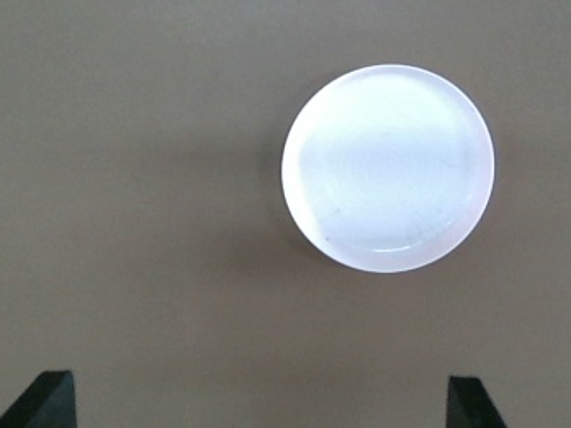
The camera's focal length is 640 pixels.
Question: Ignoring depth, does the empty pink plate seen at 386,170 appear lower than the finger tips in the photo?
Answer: No.

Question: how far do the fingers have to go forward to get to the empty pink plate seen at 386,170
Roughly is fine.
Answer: Approximately 40 centimeters.

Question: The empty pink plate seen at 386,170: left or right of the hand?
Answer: Right.

